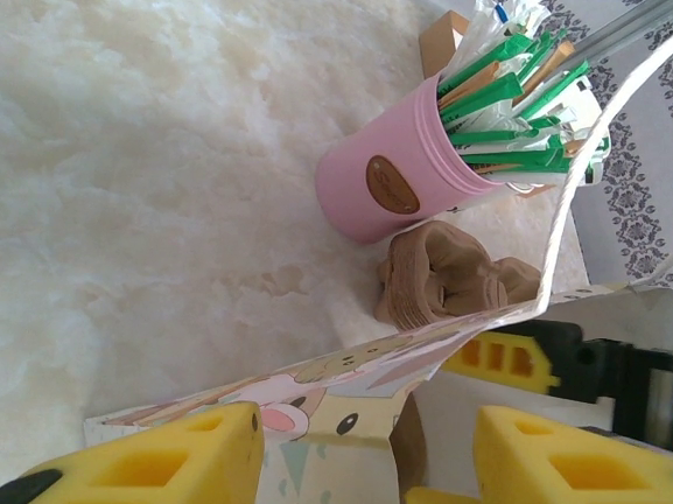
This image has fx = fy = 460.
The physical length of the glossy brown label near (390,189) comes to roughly 0.05 m.
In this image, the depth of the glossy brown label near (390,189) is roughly 0.38 m.
